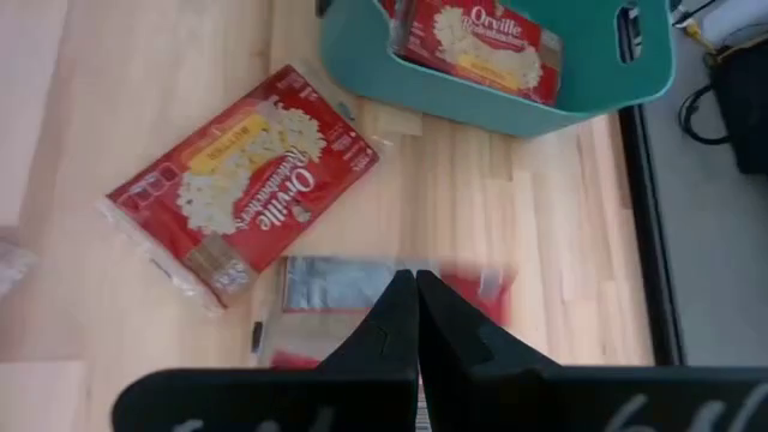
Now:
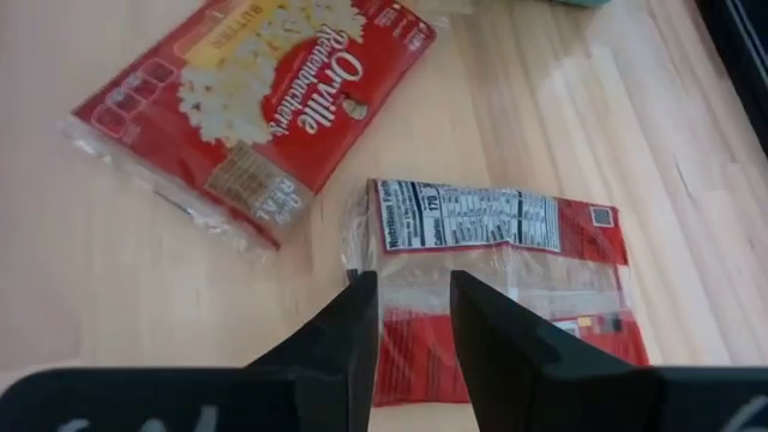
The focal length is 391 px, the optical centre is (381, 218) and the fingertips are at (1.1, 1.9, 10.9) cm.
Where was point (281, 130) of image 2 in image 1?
[243, 225]
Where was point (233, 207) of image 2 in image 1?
[201, 277]
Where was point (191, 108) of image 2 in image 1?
[185, 203]
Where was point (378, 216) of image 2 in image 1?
[283, 285]
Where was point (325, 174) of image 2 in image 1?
[268, 260]
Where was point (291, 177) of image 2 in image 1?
[243, 260]
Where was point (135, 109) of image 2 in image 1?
[147, 199]
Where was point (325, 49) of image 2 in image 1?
[289, 165]
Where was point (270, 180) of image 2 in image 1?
[228, 261]
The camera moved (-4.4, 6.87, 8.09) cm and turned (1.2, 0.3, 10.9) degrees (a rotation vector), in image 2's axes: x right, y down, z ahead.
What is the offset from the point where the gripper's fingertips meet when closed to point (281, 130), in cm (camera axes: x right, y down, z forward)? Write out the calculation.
Same point in image 1: (243, 225)
Lens distortion: small
Corrected for the turn = (243, 225) rotated by (-1.2, -0.3, -10.9) degrees = (245, 259)
Parallax in y = 259 − 130 = 129 px
Pixels from centre = 259 − 218 = 41 px
Depth = (focal length × move down − pixels from centre × move ahead) ÷ parallax = (391 × 6.87 − 41 × 8.09) ÷ 129 = (2686.17 − 331.69) ÷ 129 = 2354.48 ÷ 129 = 18.3 cm
Right of the camera = (x − centre x) × depth ÷ focal length = (281 − 381) × 18.3 ÷ 391 = -4.7 cm
Down from the camera = (y − centre y) × depth ÷ focal length = (130 − 218) × 18.3 ÷ 391 = -4.1 cm
From the fingertips = (right, down, depth) − fingertips = (-4.7, -4.1, 18.3) − (1.1, 1.9, 10.9) = (-5.8, -6.0, 7.4) cm
Between the fingers? no
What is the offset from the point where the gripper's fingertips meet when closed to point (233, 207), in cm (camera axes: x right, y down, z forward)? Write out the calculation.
Same point in image 1: (201, 277)
Lens distortion: small
Corrected for the turn = (201, 277) rotated by (-1.2, -0.3, -10.9) degrees = (213, 319)
Parallax in y = 319 − 207 = 112 px
Pixels from centre = 319 − 218 = 101 px
Depth = (focal length × move down − pixels from centre × move ahead) ÷ parallax = (391 × 6.87 − 101 × 8.09) ÷ 112 = (2686.17 − 817.09) ÷ 112 = 1869.08 ÷ 112 = 16.7 cm
Right of the camera = (x − centre x) × depth ÷ focal length = (233 − 381) × 16.7 ÷ 391 = -6.3 cm
Down from the camera = (y − centre y) × depth ÷ focal length = (207 − 218) × 16.7 ÷ 391 = -0.5 cm
From the fingertips = (right, down, depth) − fingertips = (-6.3, -0.5, 16.7) − (1.1, 1.9, 10.9) = (-7.4, -2.4, 5.8) cm
Between the fingers? no
